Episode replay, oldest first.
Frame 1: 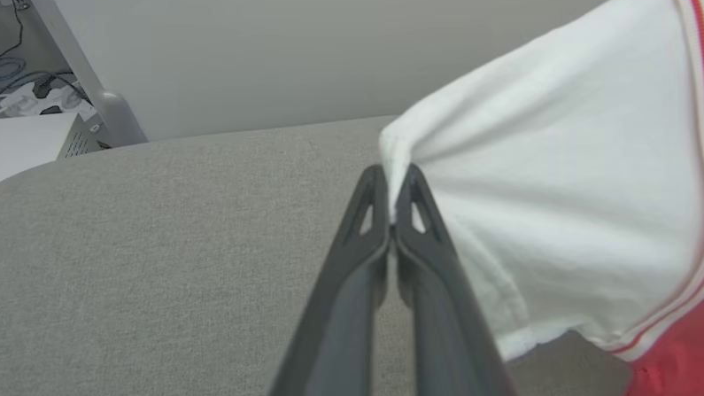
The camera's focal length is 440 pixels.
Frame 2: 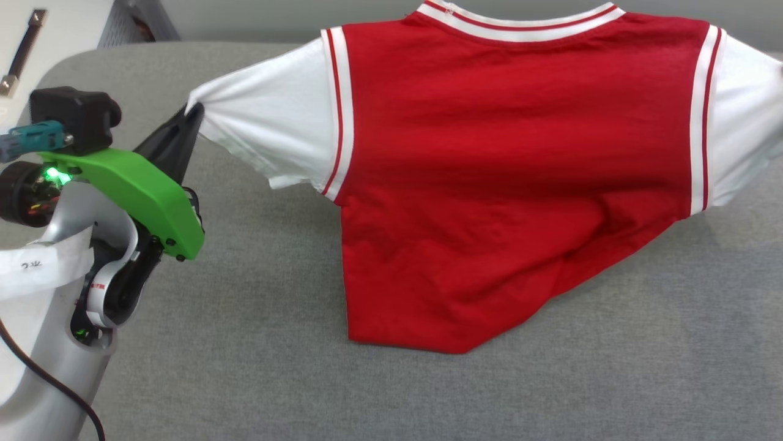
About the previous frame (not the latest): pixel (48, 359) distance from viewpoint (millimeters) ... 300
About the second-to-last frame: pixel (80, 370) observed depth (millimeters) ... 293
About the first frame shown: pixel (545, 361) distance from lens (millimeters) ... 280
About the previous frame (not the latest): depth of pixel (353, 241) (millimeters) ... 82
